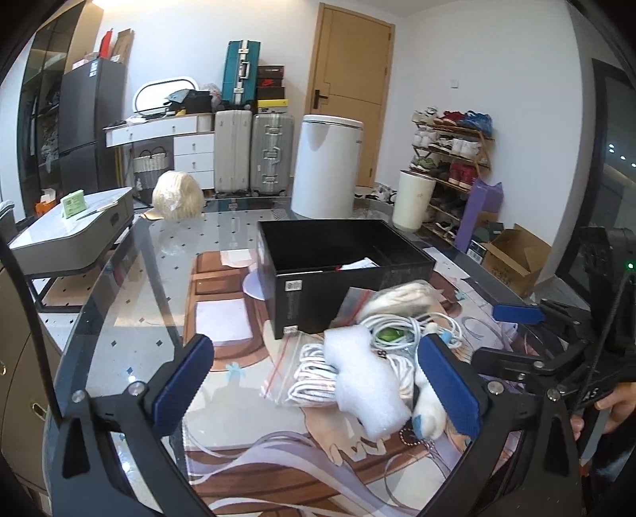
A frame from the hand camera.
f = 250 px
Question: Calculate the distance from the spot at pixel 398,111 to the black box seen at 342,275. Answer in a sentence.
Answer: In the real scene, the spot at pixel 398,111 and the black box seen at 342,275 are separated by 2.669 meters, point to point.

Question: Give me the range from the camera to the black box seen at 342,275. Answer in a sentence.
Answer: From the look of it, the black box seen at 342,275 is 0.206 meters from the camera.

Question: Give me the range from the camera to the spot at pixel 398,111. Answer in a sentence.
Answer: The z-distance from the camera to the spot at pixel 398,111 is 2.137 meters.

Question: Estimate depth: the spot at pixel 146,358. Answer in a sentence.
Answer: The spot at pixel 146,358 is at a depth of 0.176 meters.

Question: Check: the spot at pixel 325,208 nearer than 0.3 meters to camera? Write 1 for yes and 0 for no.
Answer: 0

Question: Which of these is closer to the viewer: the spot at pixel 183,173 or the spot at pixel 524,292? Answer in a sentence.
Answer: Between the spot at pixel 524,292 and the spot at pixel 183,173, the nearer to the camera turns out to be the spot at pixel 183,173.

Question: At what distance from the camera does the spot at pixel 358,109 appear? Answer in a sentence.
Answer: The camera sees the spot at pixel 358,109 at a depth of 2.250 meters.

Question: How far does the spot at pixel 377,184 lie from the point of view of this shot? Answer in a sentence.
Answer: The spot at pixel 377,184 has a depth from the camera of 2.688 meters.

